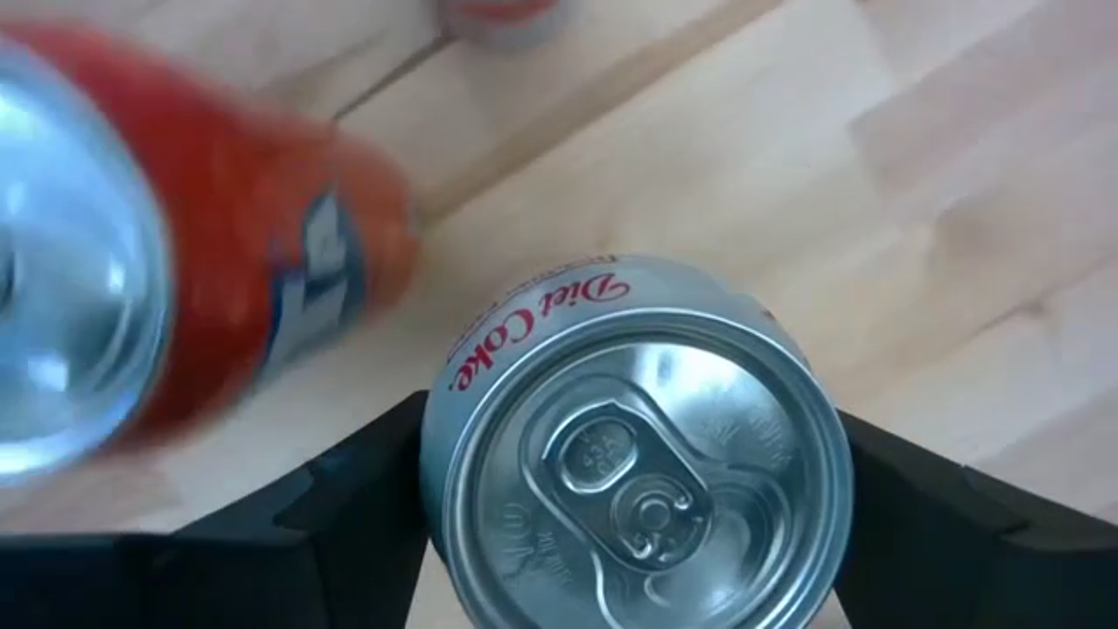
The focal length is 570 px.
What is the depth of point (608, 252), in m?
0.192
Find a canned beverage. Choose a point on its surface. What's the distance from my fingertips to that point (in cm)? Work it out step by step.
Where the fingertips would meet: pixel (616, 419), depth ≈ 11.0 cm
Canned beverage: pixel (638, 477), depth ≈ 7.4 cm
Forward = object depth - fingertip depth = 7.4 - 11.0 = -3.6 cm
Right of the fingertips ≈ 0.0 cm
Down from the fingertips ≈ 0.2 cm
Distance = sqrt(forward^2 + right^2 + down^2) = sqrt((-3.6)^2 + 0.0^2 + 0.2^2) = 3.6 cm
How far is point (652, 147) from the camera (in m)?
0.187
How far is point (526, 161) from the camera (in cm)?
18.7
